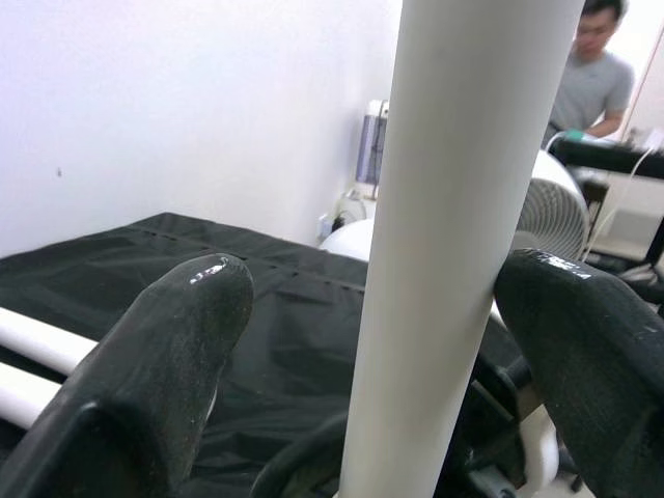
1. What's the straight distance from the point at column 506, row 216 over to the point at column 418, row 27? Answer in centimeters. Roughly is fine.
4 centimetres
2. Compute the depth of the point at column 227, row 296 in camera coordinates. Answer in centimeters. Roughly is fine.
8 centimetres
3. how far between the point at column 397, row 108 and the point at column 557, row 274
Answer in centimeters. Roughly is fine.
4 centimetres
4. How far apart, point to point, are the point at column 469, row 38 and the point at column 227, row 296? Answer in centimeters. Roughly is fine.
6 centimetres
5. Depth estimate for the point at column 469, row 38, please. Answer in centimeters. Roughly is fine.
7 centimetres
